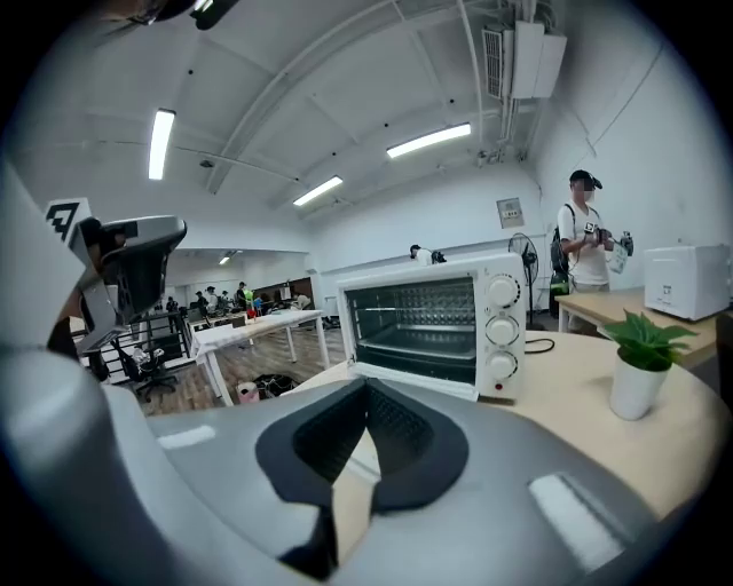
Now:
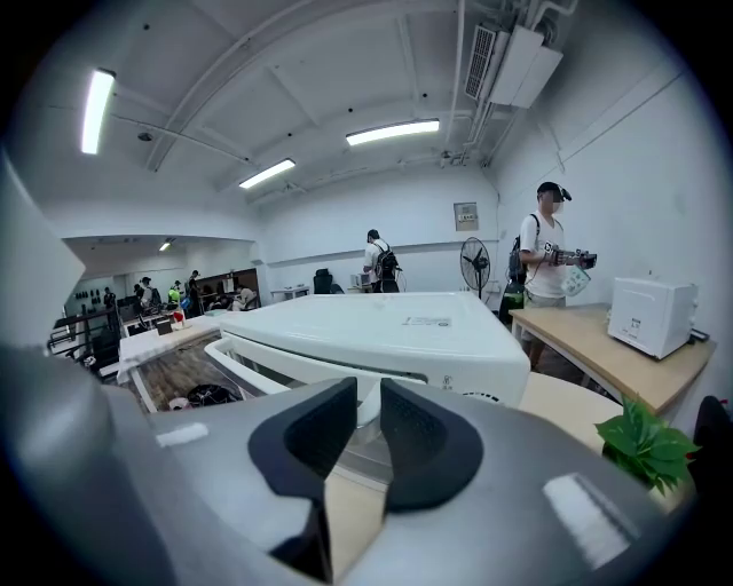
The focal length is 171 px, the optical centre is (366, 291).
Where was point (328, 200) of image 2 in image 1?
[374, 210]
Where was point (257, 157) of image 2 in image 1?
[306, 176]
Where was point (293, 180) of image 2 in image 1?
[341, 195]
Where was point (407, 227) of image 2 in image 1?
[452, 229]
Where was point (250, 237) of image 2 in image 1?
[304, 249]
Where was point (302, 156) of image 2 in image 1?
[348, 172]
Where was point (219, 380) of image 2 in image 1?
[281, 371]
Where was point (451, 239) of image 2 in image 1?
[498, 237]
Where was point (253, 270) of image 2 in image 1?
[308, 279]
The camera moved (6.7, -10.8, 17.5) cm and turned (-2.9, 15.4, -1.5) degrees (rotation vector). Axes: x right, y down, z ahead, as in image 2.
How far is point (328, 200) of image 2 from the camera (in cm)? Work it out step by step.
Same point in image 1: (374, 210)
Lens distortion: small
With the camera's turn undone = (374, 210) rotated by (2.9, -15.4, 1.5) degrees = (329, 197)
Parallax in y = 197 − 200 = -3 px, too small to triangulate
Depth by eye ≈ 367.4 cm
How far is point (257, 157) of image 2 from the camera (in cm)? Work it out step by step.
Same point in image 1: (306, 176)
Lens distortion: too large to triangulate
Depth by eye ≈ 244.9 cm
